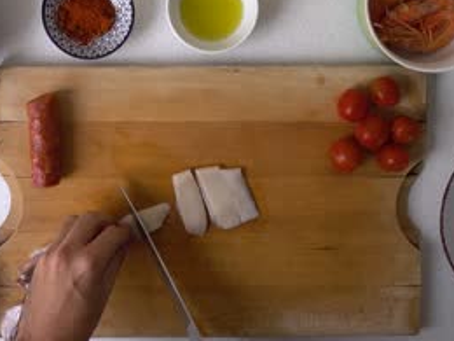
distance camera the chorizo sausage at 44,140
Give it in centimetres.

About 89.7 centimetres from the camera.

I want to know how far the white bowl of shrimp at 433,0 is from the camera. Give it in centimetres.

The camera is 87.7 centimetres from the white bowl of shrimp at 433,0.

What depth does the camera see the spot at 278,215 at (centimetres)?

About 92.6 centimetres.

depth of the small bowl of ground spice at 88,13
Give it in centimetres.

That's 89.7 centimetres.

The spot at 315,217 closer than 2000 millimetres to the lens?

yes

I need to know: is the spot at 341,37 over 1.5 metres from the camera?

no

